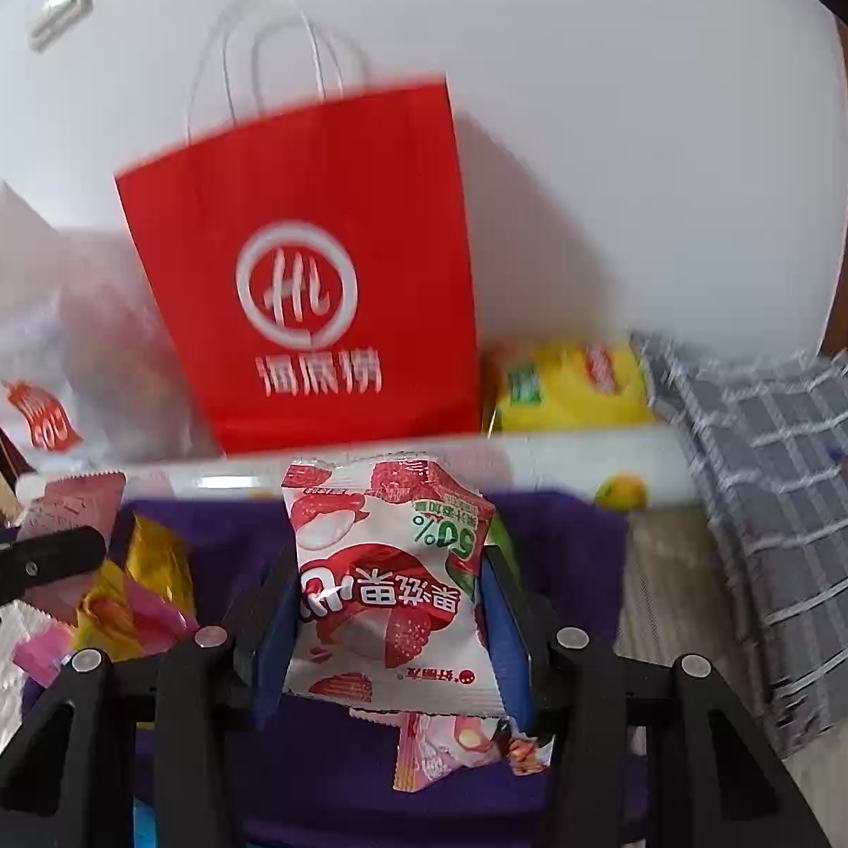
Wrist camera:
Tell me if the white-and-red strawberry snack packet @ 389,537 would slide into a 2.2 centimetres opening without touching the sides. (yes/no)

No

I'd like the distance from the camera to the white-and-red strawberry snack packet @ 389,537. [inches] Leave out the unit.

4.1

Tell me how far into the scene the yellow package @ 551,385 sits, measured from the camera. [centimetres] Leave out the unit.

32.0

